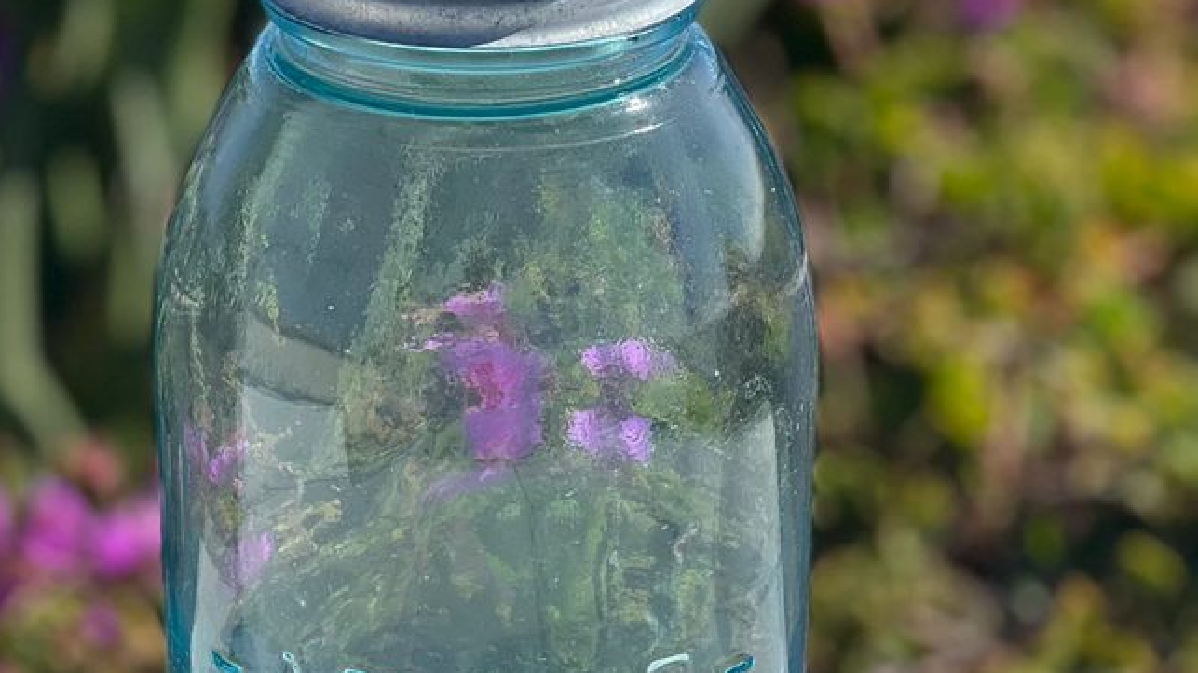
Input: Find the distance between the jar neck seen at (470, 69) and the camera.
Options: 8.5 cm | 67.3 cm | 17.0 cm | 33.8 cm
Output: 67.3 cm
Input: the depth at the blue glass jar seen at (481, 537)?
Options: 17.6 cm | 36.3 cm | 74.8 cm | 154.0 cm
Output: 74.8 cm
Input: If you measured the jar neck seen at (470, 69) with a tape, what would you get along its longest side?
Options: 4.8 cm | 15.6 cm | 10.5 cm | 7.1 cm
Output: 7.1 cm
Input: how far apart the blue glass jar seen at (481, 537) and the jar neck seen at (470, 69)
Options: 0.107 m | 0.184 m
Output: 0.107 m
